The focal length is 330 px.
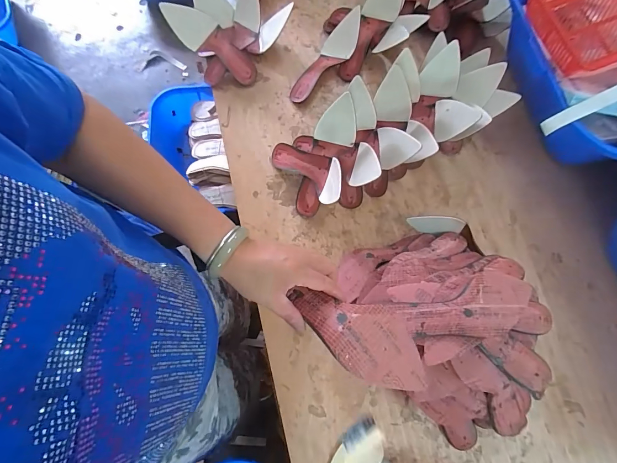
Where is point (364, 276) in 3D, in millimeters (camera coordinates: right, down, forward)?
(106, 85, 625)

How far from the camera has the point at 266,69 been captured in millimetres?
834

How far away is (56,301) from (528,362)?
1.850 ft

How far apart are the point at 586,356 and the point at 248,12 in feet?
3.439

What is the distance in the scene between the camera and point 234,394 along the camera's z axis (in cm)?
71.5

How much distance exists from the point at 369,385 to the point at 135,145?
0.544 metres

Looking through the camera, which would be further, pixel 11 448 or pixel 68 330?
pixel 68 330

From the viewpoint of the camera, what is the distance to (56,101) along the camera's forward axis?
291 millimetres

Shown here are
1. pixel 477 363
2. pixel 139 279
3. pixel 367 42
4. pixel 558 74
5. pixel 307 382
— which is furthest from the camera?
pixel 367 42

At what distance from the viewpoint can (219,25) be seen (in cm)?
80.9

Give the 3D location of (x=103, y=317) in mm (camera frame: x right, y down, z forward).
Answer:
(-133, 56, 214)

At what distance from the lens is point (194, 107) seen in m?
1.516

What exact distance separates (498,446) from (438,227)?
0.408 metres

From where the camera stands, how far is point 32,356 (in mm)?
172

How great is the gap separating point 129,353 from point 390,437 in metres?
0.522

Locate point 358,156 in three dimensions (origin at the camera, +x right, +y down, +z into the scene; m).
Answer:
(0.100, -0.151, 0.668)

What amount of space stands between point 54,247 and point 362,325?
28.7 cm

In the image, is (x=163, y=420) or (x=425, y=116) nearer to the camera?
(x=163, y=420)

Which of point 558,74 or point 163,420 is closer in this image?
point 163,420

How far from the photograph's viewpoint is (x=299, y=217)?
71.0 centimetres

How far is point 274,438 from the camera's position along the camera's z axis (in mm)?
1184

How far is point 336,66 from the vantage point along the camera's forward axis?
0.830 meters

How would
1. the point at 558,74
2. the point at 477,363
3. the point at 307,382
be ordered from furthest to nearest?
the point at 558,74
the point at 307,382
the point at 477,363
